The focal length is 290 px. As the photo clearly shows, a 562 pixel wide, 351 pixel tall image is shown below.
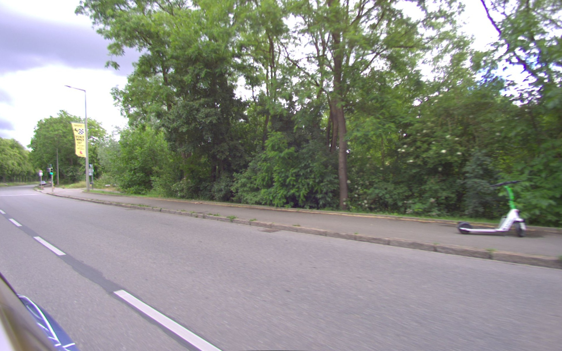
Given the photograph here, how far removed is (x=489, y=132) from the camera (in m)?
8.84

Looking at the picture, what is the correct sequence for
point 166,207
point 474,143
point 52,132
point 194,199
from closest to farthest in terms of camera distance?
point 474,143 < point 166,207 < point 194,199 < point 52,132

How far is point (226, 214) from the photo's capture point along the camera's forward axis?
445 inches

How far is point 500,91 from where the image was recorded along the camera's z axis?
8.29 meters

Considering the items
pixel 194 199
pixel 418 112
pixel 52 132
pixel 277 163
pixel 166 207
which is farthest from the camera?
pixel 52 132

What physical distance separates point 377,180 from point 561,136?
202 inches

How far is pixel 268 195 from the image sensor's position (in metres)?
12.2

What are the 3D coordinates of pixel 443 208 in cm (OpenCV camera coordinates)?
(530, 104, 928)

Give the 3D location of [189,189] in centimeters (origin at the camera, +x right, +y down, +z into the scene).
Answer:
(-570, 99, 1913)

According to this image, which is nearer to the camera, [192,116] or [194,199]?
[192,116]

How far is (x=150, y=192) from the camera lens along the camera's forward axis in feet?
77.1

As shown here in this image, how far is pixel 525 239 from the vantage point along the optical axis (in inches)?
233

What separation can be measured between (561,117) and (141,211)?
1687 cm

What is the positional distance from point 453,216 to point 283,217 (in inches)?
212

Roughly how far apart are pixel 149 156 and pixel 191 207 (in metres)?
12.7

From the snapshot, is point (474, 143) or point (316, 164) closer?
point (474, 143)

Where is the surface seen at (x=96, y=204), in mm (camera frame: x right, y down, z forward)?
(-12250, 2003, 19895)

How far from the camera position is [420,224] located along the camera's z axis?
7.89 m

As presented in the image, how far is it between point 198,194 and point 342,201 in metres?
10.9

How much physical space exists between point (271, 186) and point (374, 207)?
189 inches

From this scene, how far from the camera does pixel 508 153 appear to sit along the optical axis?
9.09 m

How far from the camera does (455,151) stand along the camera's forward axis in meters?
8.79
